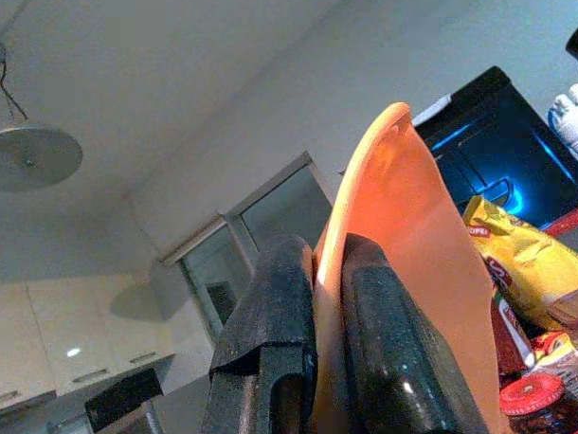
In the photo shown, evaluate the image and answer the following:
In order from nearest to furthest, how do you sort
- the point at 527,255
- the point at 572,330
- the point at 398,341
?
the point at 398,341 < the point at 572,330 < the point at 527,255

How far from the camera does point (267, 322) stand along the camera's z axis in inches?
2.42

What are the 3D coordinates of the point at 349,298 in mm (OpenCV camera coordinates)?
(11, 15, 69)

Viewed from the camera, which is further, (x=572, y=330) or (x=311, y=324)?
(x=572, y=330)

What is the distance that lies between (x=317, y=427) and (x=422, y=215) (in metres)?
0.119

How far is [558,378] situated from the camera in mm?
369

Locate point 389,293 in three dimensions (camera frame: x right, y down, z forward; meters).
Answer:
(0.018, 0.013, 0.067)

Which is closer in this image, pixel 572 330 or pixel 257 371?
pixel 257 371

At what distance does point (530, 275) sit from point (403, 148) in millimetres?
391

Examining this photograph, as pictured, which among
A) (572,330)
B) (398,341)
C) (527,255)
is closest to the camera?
(398,341)

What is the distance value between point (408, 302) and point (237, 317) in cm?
3.0

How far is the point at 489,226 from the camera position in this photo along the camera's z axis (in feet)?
1.487

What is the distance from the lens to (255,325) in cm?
6.2

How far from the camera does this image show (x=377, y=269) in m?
0.072

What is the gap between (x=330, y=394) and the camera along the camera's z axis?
0.210 feet

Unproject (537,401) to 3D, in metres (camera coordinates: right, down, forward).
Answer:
(0.231, 0.171, 0.353)

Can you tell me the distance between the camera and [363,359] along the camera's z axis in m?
0.059

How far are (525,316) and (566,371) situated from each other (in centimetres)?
8.3

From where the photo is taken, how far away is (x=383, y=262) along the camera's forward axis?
0.075 metres

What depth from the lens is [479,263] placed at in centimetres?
19.6

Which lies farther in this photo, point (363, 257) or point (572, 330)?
point (572, 330)

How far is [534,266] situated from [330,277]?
44.5 cm
